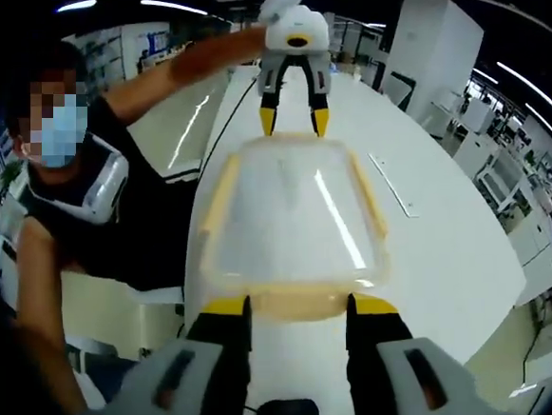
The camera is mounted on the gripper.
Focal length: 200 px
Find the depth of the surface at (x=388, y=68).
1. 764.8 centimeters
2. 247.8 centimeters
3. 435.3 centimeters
2. 247.8 centimeters

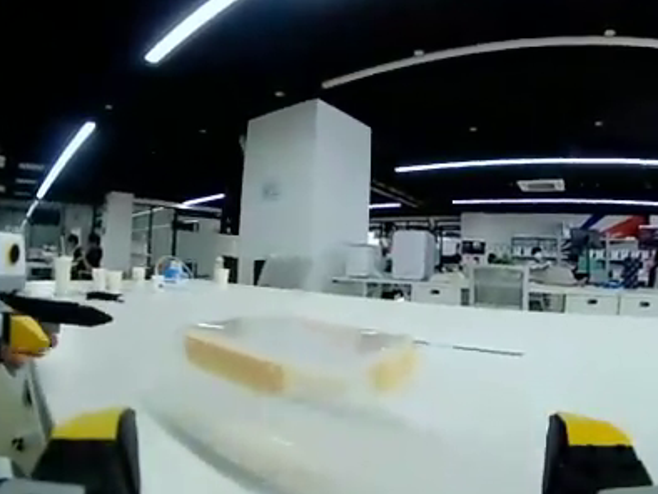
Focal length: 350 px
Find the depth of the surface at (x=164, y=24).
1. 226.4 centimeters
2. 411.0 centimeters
1. 226.4 centimeters

